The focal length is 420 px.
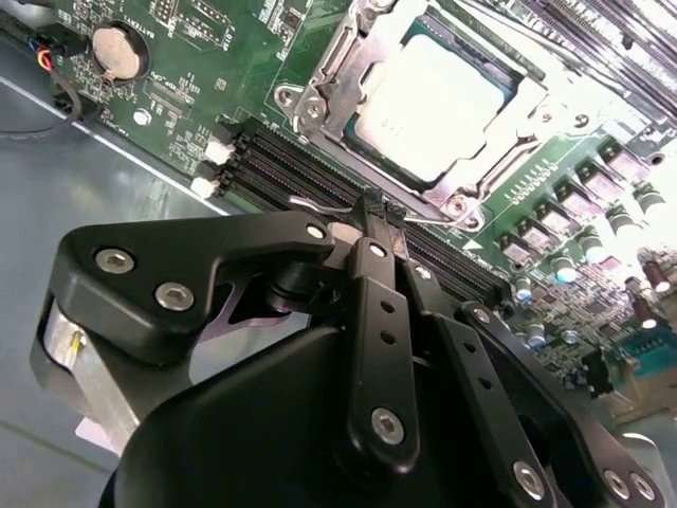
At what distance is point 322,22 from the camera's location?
14.7 cm

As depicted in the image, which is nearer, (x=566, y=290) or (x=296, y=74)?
(x=296, y=74)

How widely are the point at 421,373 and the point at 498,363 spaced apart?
27 millimetres

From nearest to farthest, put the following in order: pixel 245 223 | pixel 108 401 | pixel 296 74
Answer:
pixel 108 401, pixel 245 223, pixel 296 74

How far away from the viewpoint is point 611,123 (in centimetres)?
14.5

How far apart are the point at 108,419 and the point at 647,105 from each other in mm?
175

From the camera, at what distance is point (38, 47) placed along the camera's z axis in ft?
0.514

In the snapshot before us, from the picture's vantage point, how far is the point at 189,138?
18.8 cm

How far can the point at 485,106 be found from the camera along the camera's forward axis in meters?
0.145

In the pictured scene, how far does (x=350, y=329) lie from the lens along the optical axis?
0.083 metres

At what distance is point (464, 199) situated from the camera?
0.170 m

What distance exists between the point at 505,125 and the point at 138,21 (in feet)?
0.474

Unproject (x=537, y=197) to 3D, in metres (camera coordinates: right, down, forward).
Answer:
(0.081, -0.022, 0.169)

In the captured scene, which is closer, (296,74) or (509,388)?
(509,388)

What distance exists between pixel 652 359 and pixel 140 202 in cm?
24.5

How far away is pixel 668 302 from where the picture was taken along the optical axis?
182mm

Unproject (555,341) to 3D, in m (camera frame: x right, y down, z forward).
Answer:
(0.113, 0.046, 0.214)

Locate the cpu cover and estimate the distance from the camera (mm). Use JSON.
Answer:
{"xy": [343, 58], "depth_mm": 147}
